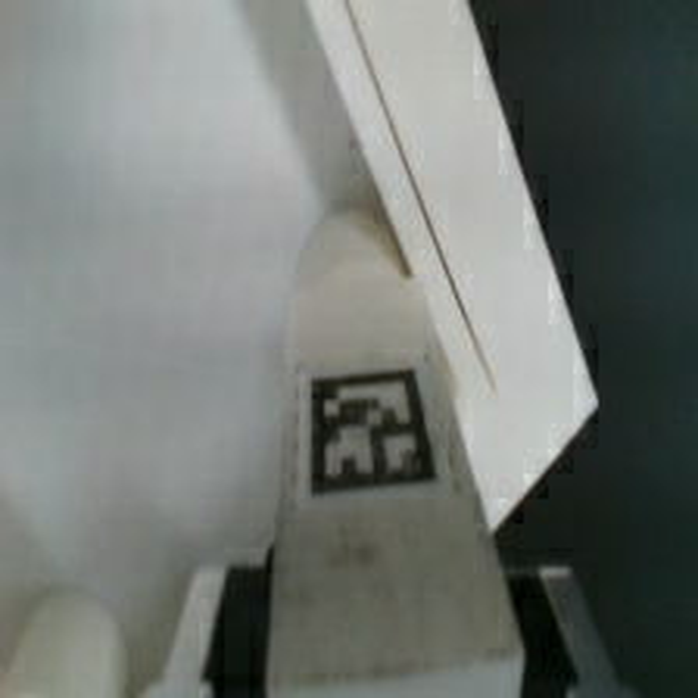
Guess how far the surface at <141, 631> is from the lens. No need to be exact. 7 inches
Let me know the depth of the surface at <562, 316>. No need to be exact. 5 inches
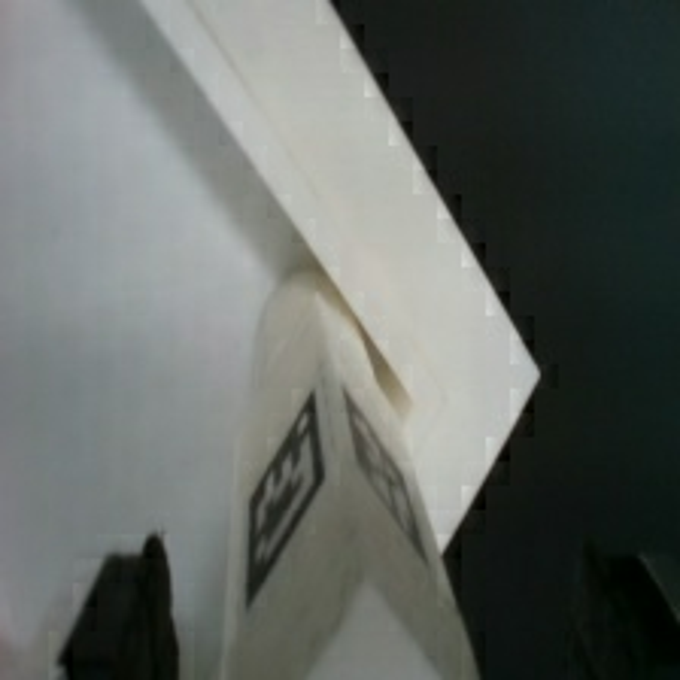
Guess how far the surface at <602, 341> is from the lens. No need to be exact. 7 inches
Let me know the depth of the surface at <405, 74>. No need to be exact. 6 inches
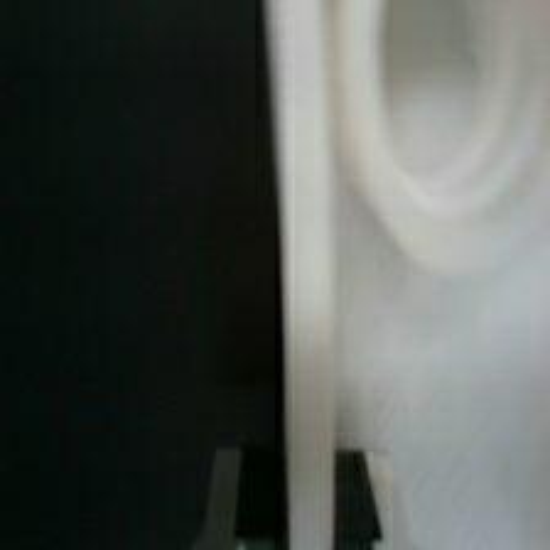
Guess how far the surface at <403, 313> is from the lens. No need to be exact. 3 inches
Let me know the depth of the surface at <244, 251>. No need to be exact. 4 inches
